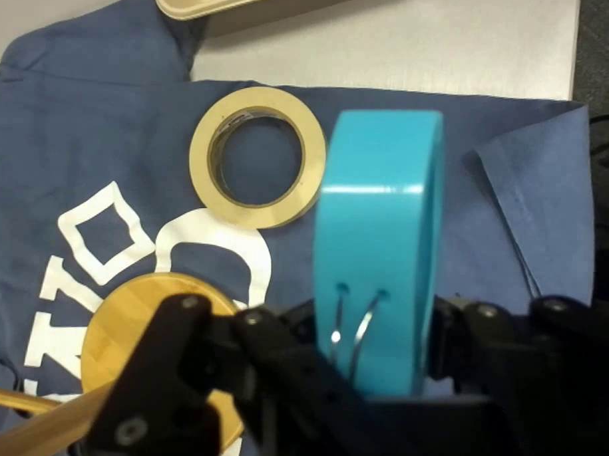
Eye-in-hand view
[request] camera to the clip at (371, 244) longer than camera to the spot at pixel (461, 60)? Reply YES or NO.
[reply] NO
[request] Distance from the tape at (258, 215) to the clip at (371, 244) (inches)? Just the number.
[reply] 10
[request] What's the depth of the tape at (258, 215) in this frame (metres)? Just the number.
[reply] 0.37
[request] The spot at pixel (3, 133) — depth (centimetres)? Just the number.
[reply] 44
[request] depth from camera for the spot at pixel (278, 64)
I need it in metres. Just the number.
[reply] 0.40
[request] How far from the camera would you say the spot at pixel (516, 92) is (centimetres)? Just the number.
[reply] 38
